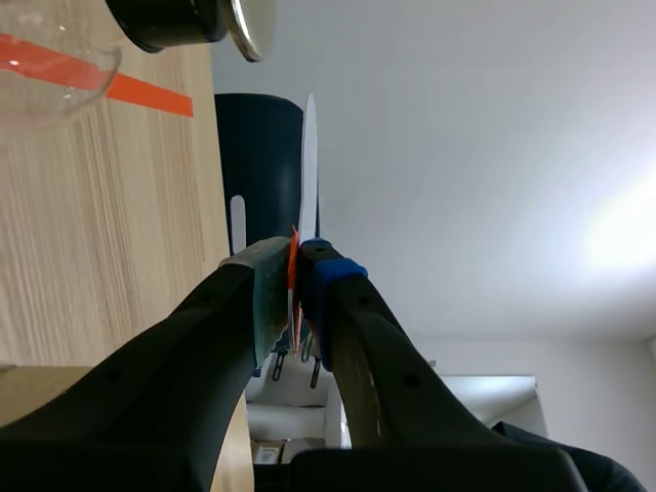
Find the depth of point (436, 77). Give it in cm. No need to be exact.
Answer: Approximately 109 cm.
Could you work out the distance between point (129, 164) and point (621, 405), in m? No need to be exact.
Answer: Approximately 2.77 m.
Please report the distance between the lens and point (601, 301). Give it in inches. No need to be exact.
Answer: Approximately 78 in.
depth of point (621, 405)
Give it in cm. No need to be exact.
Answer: Approximately 221 cm.
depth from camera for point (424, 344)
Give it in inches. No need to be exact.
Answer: Approximately 99 in.
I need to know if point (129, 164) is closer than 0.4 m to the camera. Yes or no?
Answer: Yes.
